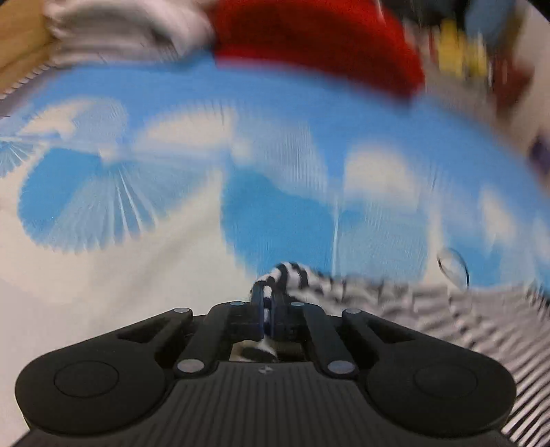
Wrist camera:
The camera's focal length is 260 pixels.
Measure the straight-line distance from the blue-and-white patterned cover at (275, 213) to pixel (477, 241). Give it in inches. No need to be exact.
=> roughly 13 in
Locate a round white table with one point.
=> This image doesn't seem to have a round white table in it.
